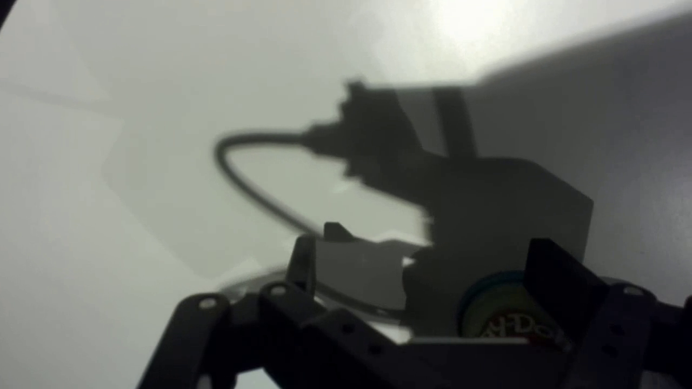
Looking through the camera, the surface at (199, 239) is about 21.6 centimeters away.
Between the surface at (128, 292) and the surface at (334, 15), the nearer to the camera turns out to be the surface at (334, 15).
Between the surface at (493, 39) and the surface at (188, 86), the one that comes first in depth is the surface at (493, 39).
Straight-line distance, the surface at (315, 317) to the surface at (199, 239): 14.1 centimeters.
The depth of the surface at (248, 30) is 17.6 centimeters.
The distance from the surface at (334, 15) to the surface at (188, 86) is 8.0 centimeters.
From the surface at (128, 292) to the surface at (493, 39) it is 24.2 centimeters.
